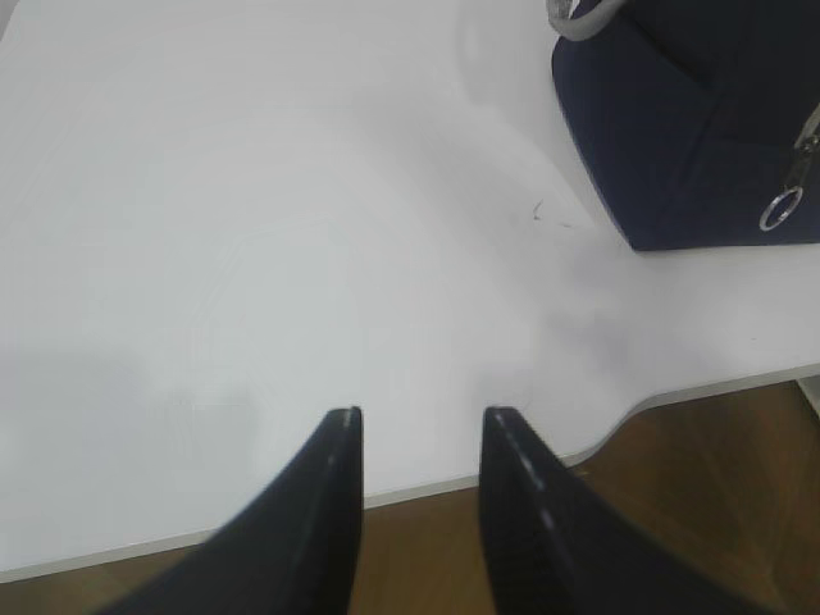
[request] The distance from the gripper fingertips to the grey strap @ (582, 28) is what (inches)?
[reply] 13.5 in
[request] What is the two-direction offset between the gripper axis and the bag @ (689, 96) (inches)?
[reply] 5.6 in to the right, 1.8 in up
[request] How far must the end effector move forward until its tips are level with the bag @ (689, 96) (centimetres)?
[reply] 24.7 cm
